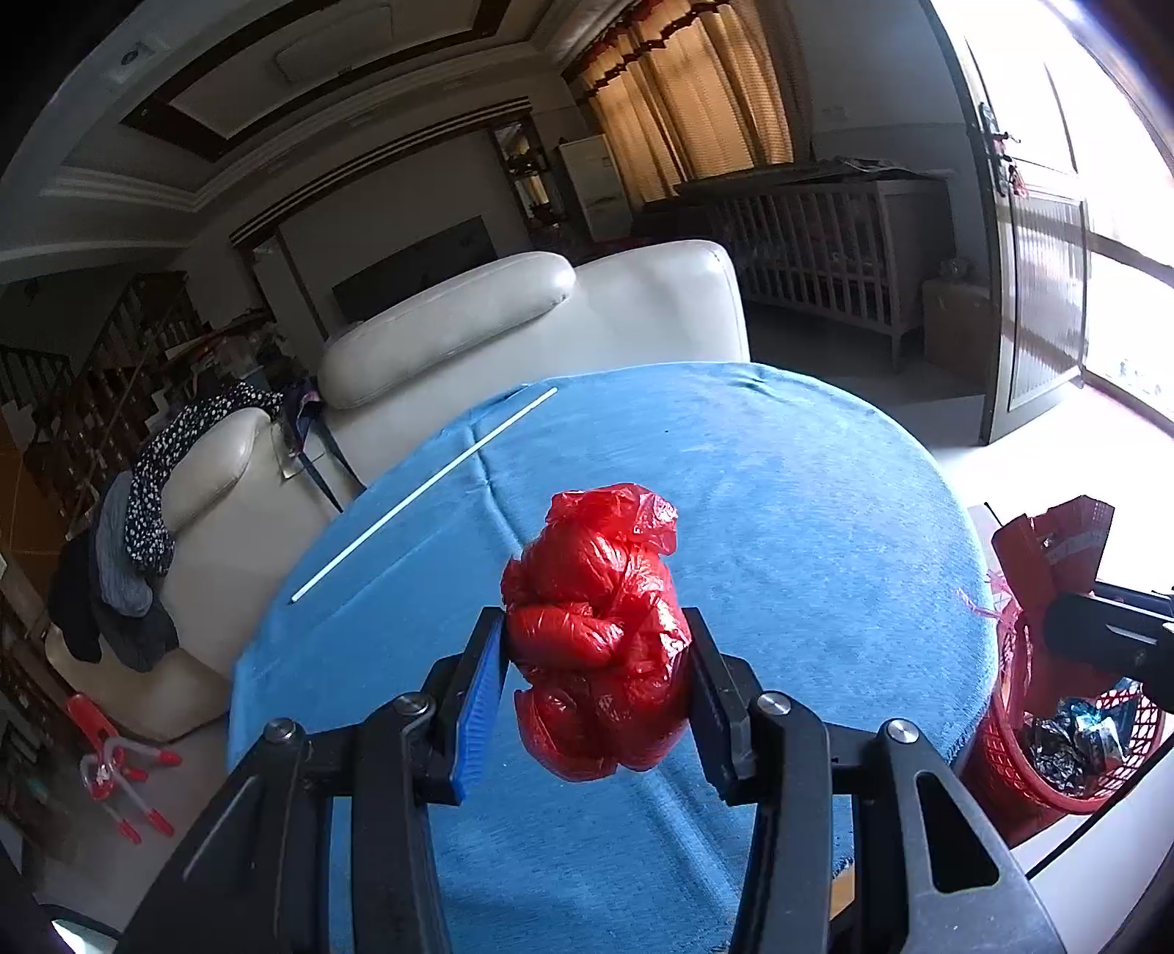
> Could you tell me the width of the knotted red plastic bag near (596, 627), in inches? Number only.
1.8
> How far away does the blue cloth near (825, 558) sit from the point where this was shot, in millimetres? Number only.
333
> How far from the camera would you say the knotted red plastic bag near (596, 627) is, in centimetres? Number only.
10.4
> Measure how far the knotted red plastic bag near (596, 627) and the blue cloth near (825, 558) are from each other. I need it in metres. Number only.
0.301
